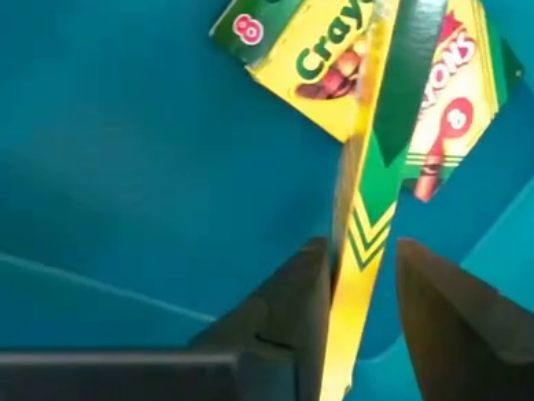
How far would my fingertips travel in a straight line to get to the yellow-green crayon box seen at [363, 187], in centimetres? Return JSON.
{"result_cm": 2.5}
